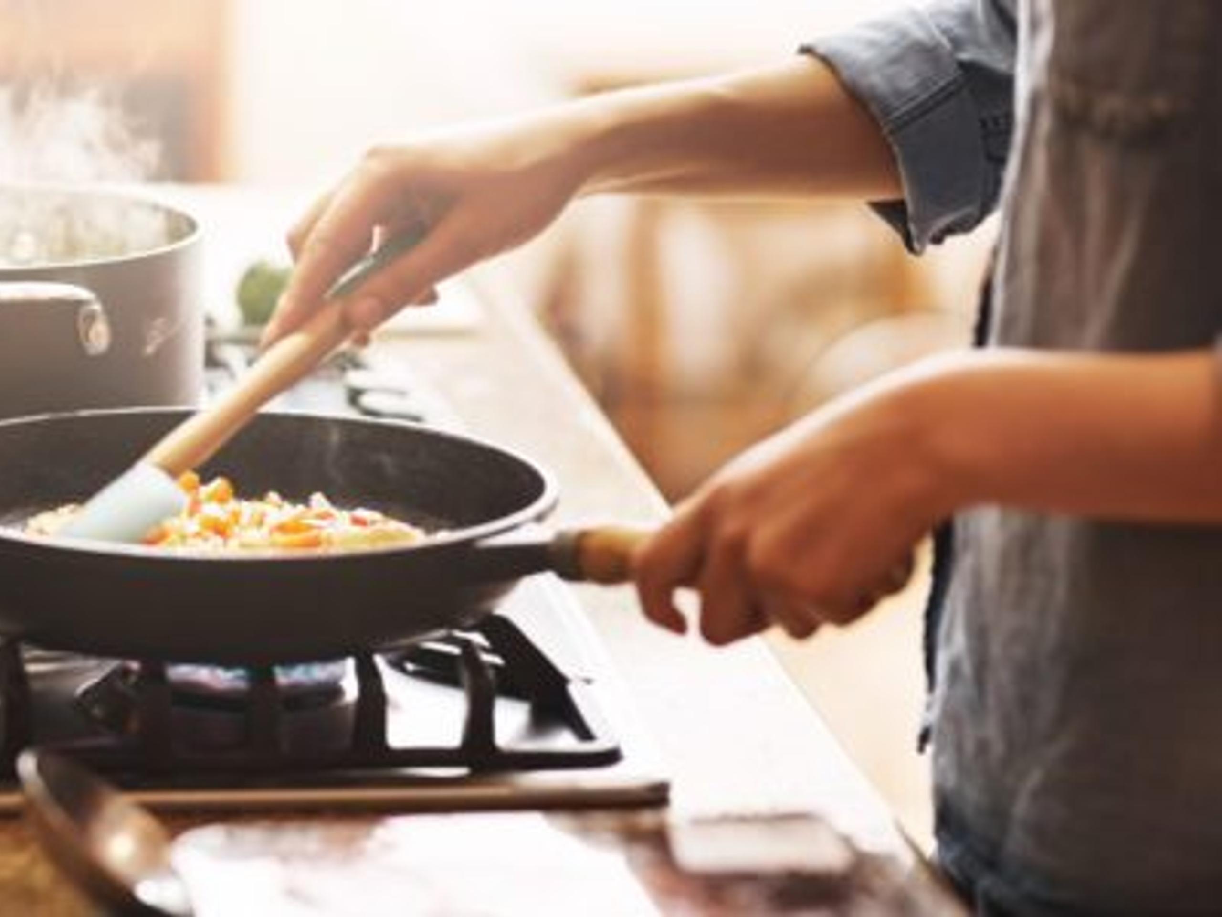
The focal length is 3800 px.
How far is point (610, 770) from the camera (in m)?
1.597
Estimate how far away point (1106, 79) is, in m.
1.466
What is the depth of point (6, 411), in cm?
174.7
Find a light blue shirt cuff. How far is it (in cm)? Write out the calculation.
Position in the image: (920, 122)
Edge pixels: (874, 19), (966, 229)
Size in the image = sqrt((966 - 874)^2 + (229 - 19)^2) = 229 px
Actual size ≈ 10.5 cm
Distance from the camera = focal length * actual size / size in the image = 3800 * 10.5 / 229 = 174.2 cm
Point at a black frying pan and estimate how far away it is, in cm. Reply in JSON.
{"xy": [231, 591], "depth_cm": 152.5}
